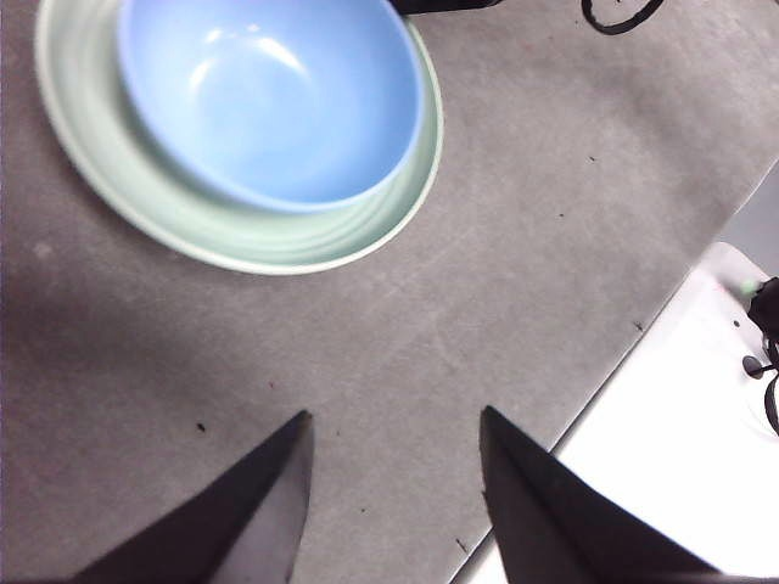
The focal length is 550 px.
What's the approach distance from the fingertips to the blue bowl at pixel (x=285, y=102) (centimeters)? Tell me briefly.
About 26.1 cm along the axis.
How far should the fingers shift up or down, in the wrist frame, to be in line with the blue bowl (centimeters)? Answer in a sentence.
I'd say 6.1 cm up.
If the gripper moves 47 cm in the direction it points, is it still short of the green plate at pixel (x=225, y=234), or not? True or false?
False.
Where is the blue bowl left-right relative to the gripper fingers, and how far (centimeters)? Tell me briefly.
About 7.2 cm left.
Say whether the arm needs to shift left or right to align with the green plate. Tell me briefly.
Hmm, left.
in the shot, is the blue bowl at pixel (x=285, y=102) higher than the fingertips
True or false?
True.
